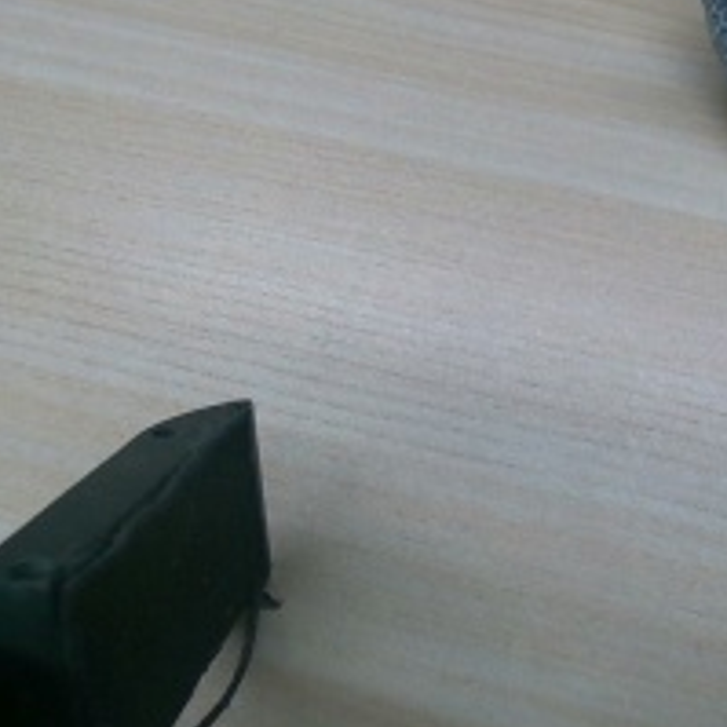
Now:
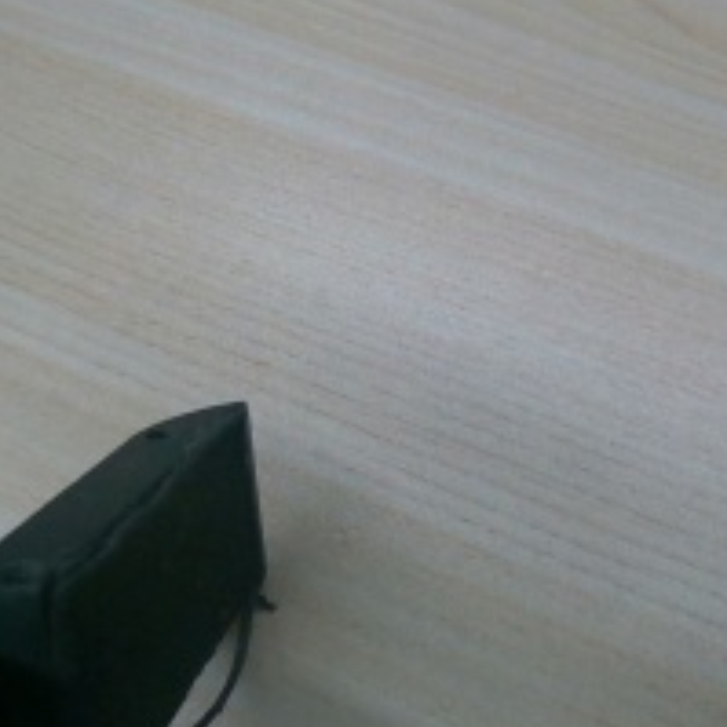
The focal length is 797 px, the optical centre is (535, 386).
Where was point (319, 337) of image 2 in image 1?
[89, 262]
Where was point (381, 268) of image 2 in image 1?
[147, 195]
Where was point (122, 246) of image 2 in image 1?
out of view
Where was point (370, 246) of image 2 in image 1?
[136, 177]
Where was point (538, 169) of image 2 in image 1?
[294, 93]
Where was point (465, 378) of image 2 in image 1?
[228, 279]
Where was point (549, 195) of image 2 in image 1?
[305, 114]
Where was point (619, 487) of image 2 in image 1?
[370, 353]
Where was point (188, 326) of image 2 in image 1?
out of view
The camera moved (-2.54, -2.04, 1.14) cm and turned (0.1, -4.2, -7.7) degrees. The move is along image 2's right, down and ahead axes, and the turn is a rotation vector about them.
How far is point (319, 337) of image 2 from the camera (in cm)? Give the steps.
In image 1: (89, 262)
Lens distortion: small
Corrected for the turn = (89, 262) rotated by (-0.1, 4.2, 7.7) degrees = (182, 215)
Disparity in x = 182 - 319 = -137 px
Pixels from centre = 182 - 535 = -353 px
Depth = (focal length · move right - pixels from centre · move ahead) / disparity = (797 · (-2.54) - (-353) · 1.14) / (-137) = (-2024.38 - (-402.42)) / (-137) = -1621.96 / (-137) = 11.8 cm
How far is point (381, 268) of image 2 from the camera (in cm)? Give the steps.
In image 1: (147, 195)
Lens distortion: small
Corrected for the turn = (147, 195) rotated by (-0.1, 4.2, 7.7) degrees = (245, 157)
Disparity in x = 245 - 381 = -136 px
Pixels from centre = 245 - 535 = -290 px
Depth = (focal length · move right - pixels from centre · move ahead) / disparity = (797 · (-2.54) - (-290) · 1.14) / (-136) = (-2024.38 - (-330.6)) / (-136) = -1693.78 / (-136) = 12.5 cm
